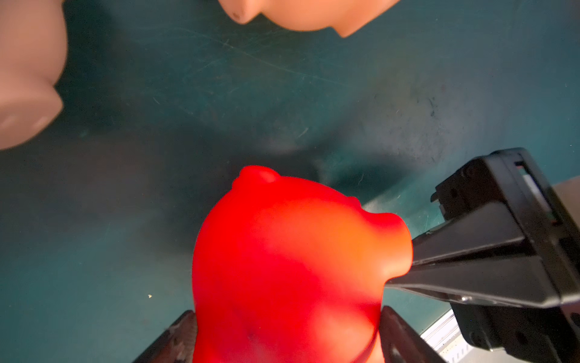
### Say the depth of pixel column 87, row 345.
It's roughly 0.145 m from the lens.

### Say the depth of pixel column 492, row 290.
It's roughly 0.103 m from the lens.

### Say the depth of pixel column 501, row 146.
It's roughly 0.239 m from the lens.

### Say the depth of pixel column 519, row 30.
It's roughly 0.200 m from the lens.

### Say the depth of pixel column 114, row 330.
It's roughly 0.148 m from the lens.

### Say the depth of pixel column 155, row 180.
It's roughly 0.131 m from the lens.

